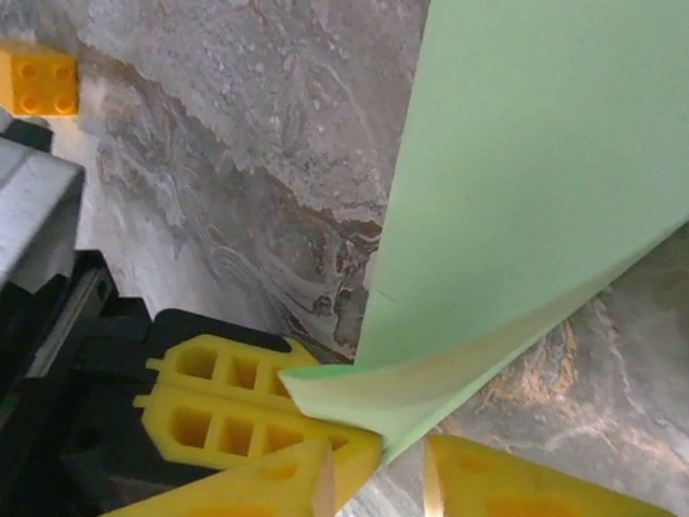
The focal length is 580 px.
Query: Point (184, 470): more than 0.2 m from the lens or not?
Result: No
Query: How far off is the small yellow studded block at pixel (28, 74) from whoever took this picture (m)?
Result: 0.304 m
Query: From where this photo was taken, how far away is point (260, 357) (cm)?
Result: 16.4 cm
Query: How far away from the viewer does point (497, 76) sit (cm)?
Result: 11.8 cm
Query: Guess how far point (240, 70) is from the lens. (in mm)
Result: 193 mm
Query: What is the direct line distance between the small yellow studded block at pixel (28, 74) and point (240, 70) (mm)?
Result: 173 mm
